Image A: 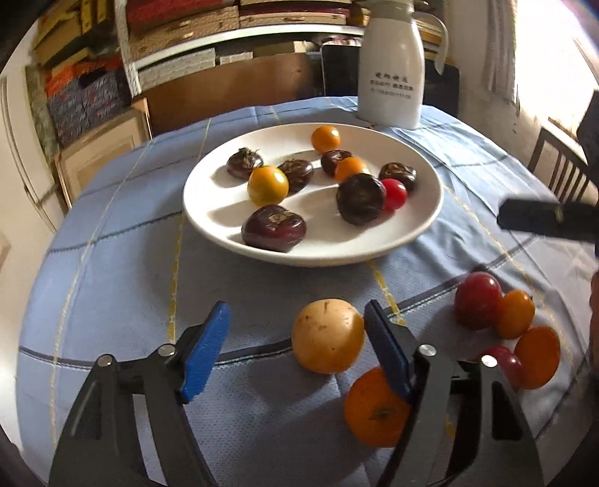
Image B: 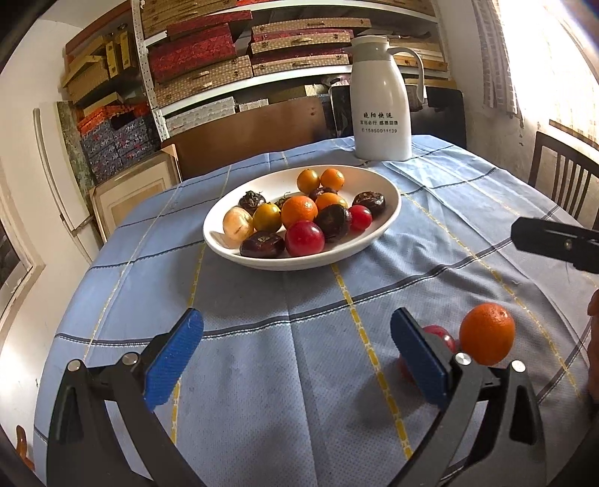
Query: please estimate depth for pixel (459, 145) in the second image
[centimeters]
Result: approx. 115.7 cm
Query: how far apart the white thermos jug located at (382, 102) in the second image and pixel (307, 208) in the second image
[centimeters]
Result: approx. 33.5 cm
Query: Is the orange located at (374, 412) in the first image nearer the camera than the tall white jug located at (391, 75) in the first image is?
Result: yes
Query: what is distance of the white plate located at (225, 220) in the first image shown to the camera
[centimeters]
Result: approx. 19.7 cm
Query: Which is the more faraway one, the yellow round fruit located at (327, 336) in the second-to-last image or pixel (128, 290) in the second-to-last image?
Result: pixel (128, 290) in the second-to-last image
